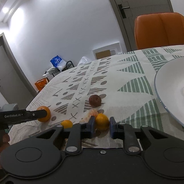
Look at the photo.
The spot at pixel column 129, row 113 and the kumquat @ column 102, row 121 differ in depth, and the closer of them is the kumquat @ column 102, row 121.
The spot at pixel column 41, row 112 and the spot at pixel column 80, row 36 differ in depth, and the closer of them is the spot at pixel column 41, row 112.
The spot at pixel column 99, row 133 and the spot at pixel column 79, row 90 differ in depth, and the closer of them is the spot at pixel column 99, row 133.
